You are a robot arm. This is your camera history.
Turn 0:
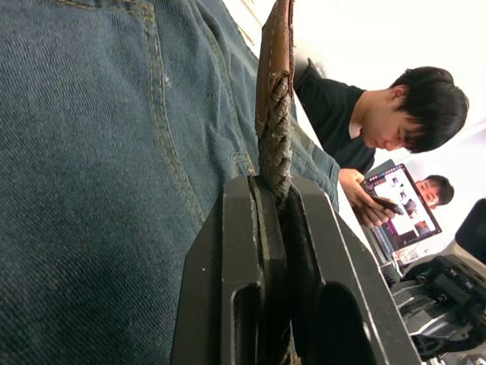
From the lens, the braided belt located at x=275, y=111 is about 7.6 cm away.
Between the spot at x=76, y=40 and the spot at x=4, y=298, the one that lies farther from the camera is the spot at x=76, y=40.
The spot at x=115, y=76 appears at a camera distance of 14.2 cm.
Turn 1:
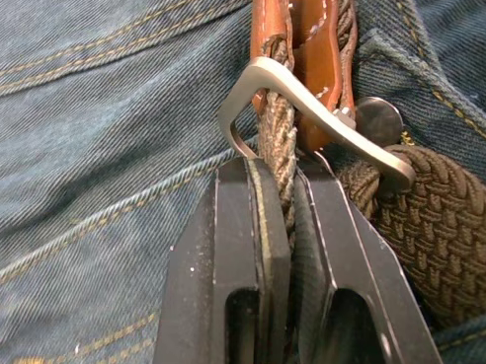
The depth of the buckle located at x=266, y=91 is 8.2 cm.
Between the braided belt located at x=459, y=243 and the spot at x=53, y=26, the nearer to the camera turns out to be the braided belt located at x=459, y=243.
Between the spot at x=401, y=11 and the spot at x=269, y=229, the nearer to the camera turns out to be the spot at x=269, y=229.
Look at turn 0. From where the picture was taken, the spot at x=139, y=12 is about 17.0 cm away.
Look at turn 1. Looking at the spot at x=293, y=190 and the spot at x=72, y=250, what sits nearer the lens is the spot at x=293, y=190.
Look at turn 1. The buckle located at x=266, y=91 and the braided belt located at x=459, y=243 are 4.9 cm apart.
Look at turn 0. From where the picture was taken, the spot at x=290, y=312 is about 6.5 cm away.
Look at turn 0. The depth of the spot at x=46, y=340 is 8.1 cm.
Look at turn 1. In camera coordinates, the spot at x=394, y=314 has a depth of 5.7 cm.
